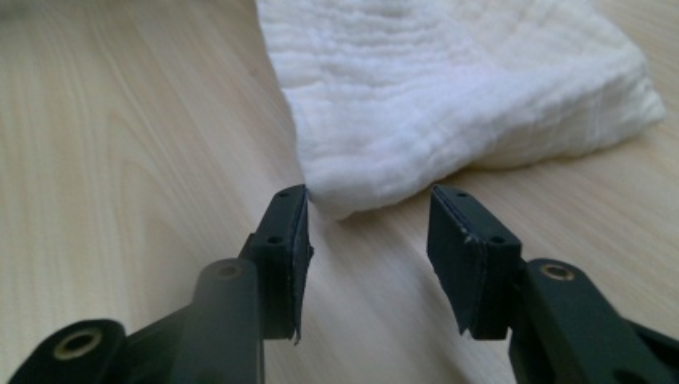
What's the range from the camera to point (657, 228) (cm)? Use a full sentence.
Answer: The estimated depth of point (657, 228) from the camera is 12.0 centimetres.
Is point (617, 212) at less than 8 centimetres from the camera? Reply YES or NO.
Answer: NO.
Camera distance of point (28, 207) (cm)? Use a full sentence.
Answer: In this image, the depth of point (28, 207) is roughly 16.3 centimetres.
